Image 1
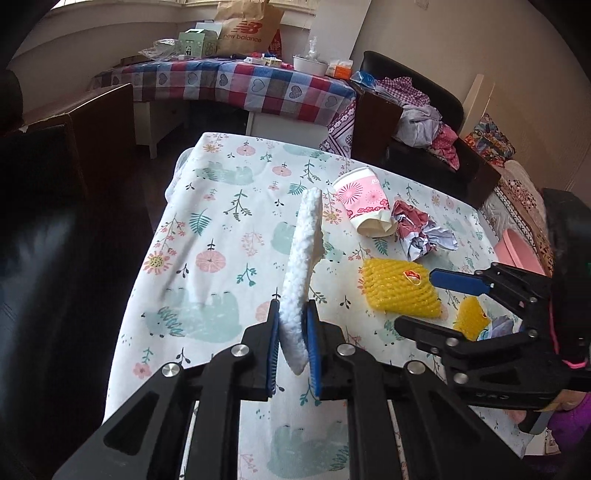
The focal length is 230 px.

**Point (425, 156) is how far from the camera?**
90.5 centimetres

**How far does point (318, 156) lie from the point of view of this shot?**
29.2 centimetres

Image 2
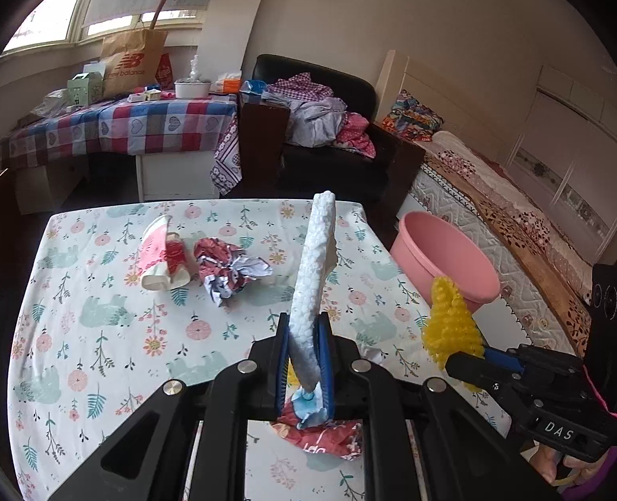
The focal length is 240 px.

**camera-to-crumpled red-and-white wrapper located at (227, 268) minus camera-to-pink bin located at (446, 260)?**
-23.4 centimetres

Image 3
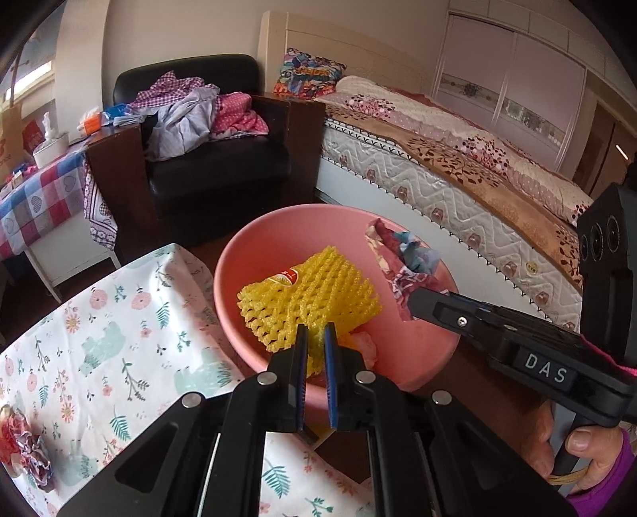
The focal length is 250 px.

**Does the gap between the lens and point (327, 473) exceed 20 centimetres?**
no

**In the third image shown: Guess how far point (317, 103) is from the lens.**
82.3 centimetres

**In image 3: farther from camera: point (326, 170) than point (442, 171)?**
yes

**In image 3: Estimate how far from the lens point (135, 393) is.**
13.7 centimetres

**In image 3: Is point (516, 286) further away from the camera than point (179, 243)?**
no

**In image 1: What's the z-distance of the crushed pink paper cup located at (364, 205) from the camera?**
21.2 centimetres

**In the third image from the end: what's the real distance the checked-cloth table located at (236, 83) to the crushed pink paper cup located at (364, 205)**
83.5 centimetres

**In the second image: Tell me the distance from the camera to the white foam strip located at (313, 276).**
11.4 centimetres

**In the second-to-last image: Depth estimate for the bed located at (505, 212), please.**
89.8 centimetres

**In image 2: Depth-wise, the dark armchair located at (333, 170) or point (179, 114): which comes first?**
point (179, 114)

